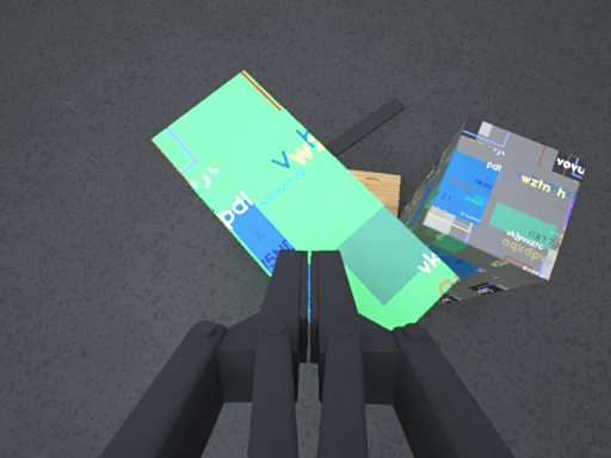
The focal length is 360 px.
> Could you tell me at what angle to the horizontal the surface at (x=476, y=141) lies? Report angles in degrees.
0
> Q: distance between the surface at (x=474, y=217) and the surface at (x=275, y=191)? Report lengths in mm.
115
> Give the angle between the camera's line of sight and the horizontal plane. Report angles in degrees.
74
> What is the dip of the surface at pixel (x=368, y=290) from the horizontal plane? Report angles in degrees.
0
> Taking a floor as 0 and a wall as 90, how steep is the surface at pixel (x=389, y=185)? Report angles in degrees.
0
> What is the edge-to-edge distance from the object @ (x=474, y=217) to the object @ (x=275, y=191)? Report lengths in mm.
20
